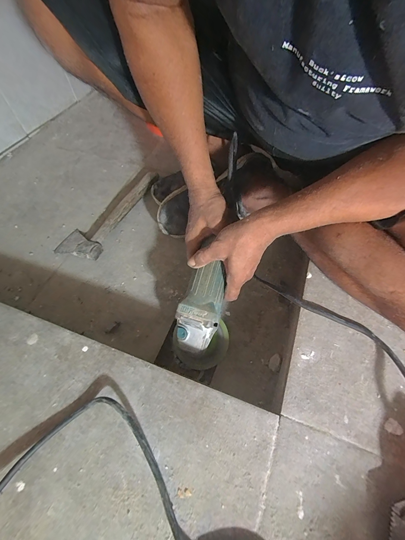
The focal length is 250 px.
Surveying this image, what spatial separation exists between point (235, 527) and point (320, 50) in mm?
443

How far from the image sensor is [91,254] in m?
0.544

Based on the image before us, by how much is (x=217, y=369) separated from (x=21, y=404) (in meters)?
0.286

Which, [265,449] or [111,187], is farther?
[111,187]

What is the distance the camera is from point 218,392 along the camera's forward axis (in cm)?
32.6

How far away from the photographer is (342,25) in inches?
6.65

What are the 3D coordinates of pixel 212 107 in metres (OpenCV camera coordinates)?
(0.018, -0.285, 0.434)

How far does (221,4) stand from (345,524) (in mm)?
516

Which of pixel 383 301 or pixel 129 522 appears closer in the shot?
pixel 129 522

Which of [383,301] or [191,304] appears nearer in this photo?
[383,301]

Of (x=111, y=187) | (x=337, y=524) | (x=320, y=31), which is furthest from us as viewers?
(x=111, y=187)

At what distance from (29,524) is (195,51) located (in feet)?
1.951

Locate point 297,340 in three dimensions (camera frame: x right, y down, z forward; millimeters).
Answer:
(138, 102, 358)

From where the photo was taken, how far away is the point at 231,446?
0.294 m

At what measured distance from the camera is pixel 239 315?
482 mm

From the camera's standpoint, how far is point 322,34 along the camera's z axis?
0.578 ft

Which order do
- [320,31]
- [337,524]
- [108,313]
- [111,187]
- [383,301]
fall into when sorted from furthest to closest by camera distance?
[111,187]
[108,313]
[383,301]
[337,524]
[320,31]

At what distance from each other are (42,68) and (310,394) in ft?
3.887

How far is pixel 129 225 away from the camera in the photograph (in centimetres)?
61.8

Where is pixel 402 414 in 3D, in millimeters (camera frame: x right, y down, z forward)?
(245, 177, 302)

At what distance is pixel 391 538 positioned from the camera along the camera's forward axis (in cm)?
24.0

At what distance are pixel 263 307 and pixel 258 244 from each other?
0.179m

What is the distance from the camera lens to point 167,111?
0.343 metres
